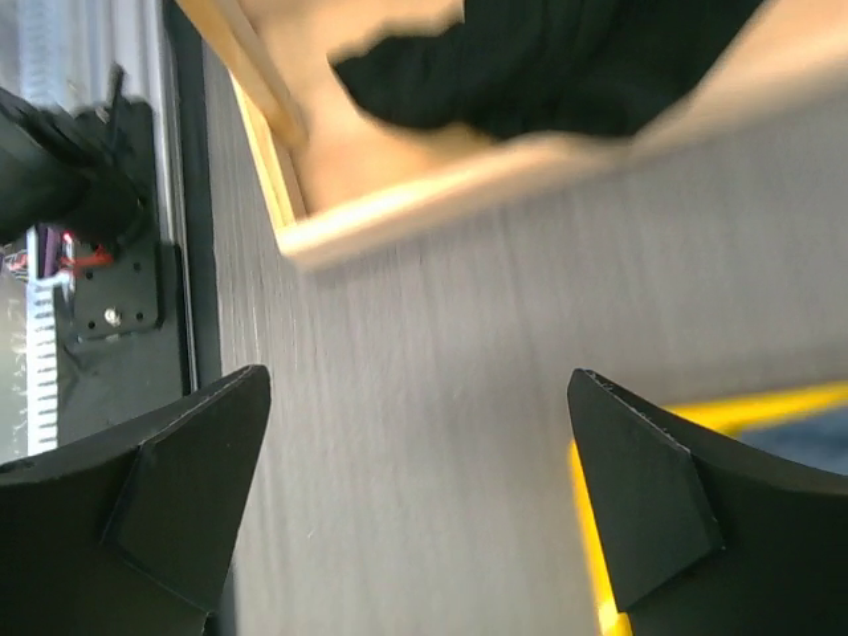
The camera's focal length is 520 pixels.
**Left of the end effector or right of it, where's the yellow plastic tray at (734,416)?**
My answer: right.

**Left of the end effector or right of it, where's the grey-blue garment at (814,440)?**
My answer: right.

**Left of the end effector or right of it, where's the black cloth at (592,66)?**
My answer: right.

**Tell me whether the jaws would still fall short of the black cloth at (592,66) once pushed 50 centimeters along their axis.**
no

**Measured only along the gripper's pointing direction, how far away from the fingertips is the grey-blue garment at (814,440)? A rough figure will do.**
It's 0.04 meters.

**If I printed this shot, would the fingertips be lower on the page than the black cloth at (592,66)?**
Yes.

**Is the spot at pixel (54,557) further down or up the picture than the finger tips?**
The spot at pixel (54,557) is further down in the picture.

